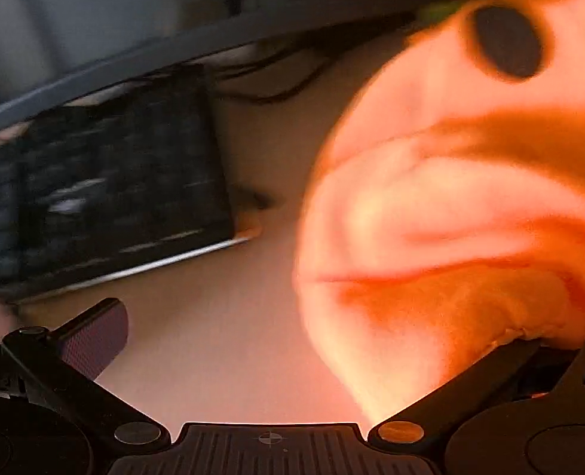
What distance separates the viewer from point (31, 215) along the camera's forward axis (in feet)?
0.91

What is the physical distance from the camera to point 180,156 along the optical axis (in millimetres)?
289

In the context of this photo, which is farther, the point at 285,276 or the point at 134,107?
the point at 134,107

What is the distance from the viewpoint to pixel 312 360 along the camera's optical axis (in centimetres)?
22.4

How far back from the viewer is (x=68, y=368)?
0.260 ft

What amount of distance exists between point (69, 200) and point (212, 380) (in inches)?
6.23

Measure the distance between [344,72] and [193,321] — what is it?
25.2 cm

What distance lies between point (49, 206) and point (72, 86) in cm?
8.4

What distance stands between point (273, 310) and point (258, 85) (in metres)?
0.23

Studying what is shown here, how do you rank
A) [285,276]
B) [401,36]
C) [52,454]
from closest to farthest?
[52,454] < [285,276] < [401,36]

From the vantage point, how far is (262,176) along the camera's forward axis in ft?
1.05

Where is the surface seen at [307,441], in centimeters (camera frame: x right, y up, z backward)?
(0.3, -3.1, -6.3)

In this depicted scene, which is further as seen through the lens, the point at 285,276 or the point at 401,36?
the point at 401,36

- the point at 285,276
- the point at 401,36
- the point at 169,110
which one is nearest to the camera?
the point at 285,276

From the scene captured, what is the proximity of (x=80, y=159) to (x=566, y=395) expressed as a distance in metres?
0.32

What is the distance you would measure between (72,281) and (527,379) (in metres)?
0.26

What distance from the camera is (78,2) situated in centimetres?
22.7

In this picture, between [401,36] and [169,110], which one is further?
[401,36]

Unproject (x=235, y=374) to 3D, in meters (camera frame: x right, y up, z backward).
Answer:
(-0.029, -0.071, -0.226)

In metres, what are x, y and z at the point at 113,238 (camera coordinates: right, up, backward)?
(-0.112, -0.002, -0.269)

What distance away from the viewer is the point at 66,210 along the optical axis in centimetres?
27.9

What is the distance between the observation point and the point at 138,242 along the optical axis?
267 millimetres

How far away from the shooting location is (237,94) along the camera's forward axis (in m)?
0.39
